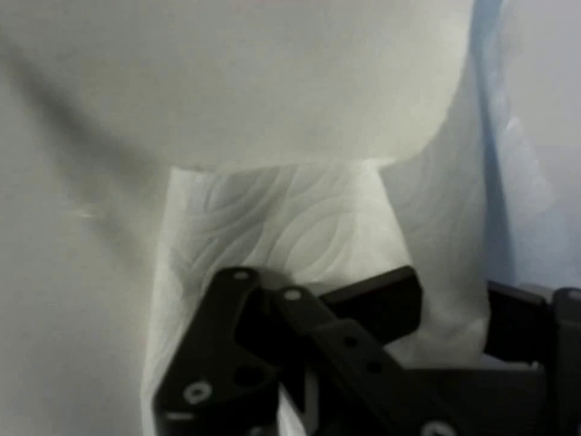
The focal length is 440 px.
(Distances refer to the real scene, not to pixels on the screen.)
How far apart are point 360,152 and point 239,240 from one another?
5.0 cm

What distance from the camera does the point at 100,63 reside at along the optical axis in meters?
0.12

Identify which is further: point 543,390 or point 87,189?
point 87,189

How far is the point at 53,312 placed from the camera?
5.04 inches

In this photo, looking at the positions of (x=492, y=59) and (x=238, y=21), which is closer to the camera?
(x=238, y=21)

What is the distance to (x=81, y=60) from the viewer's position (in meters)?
0.12

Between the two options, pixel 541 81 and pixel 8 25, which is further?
pixel 541 81

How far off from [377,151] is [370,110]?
0.01 meters

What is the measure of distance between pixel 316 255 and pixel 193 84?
6.4cm

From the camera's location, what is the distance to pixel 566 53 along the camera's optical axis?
6.70 inches

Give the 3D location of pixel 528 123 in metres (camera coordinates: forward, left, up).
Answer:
(0.170, -0.094, 0.038)

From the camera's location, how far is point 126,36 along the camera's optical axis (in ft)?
0.39

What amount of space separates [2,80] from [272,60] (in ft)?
0.23

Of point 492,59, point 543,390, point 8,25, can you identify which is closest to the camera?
point 543,390

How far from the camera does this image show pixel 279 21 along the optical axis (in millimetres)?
132

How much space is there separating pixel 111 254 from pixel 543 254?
0.546 feet

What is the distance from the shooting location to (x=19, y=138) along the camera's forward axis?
117 mm

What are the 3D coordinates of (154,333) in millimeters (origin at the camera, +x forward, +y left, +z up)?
(139, 41, -35)

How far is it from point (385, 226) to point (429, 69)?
0.06 m

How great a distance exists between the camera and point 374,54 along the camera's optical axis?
144mm

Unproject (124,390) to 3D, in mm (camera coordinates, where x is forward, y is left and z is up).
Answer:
(139, 50, -52)

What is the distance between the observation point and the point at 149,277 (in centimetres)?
13.4

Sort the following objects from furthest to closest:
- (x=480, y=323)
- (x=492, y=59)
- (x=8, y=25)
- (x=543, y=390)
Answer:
(x=492, y=59), (x=480, y=323), (x=8, y=25), (x=543, y=390)
